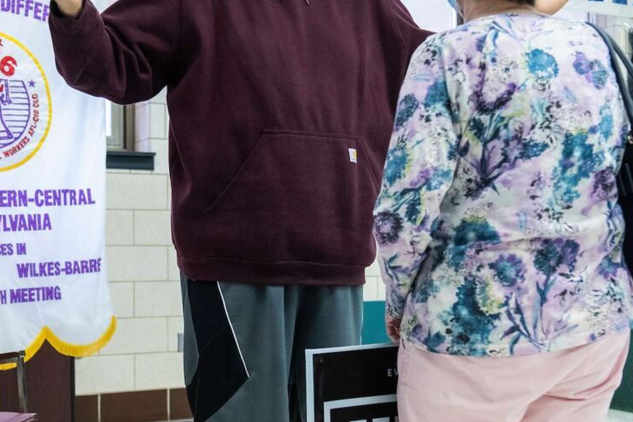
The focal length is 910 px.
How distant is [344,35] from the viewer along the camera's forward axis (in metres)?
1.84

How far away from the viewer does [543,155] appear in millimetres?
1228

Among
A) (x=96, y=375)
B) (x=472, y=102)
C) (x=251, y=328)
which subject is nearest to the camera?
(x=472, y=102)

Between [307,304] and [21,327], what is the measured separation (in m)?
1.87

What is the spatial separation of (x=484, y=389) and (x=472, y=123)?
359mm

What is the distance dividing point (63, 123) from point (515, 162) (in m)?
2.52

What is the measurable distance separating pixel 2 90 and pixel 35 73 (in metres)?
0.14

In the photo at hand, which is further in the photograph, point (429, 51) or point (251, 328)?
point (251, 328)

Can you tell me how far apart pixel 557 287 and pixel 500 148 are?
20cm

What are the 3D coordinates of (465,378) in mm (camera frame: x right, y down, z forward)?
(200, 227, 1222)

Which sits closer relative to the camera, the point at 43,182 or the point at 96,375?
the point at 43,182

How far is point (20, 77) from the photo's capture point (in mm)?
3335

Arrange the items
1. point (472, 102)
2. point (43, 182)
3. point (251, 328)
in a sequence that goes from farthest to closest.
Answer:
point (43, 182) > point (251, 328) > point (472, 102)

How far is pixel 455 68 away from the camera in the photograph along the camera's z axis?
123 cm

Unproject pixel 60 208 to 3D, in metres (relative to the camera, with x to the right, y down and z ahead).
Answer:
(-0.97, -0.01, 3.39)

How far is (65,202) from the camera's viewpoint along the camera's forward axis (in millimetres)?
3408

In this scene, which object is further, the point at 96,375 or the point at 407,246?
the point at 96,375

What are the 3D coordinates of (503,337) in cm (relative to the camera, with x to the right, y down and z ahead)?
(25, 17, 121)

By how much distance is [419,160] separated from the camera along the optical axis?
4.02 feet

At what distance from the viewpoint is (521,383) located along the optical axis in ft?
4.00

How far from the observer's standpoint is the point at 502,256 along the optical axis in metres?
1.24

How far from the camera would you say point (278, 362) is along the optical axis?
171 cm

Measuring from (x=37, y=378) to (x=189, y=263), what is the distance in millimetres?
2190
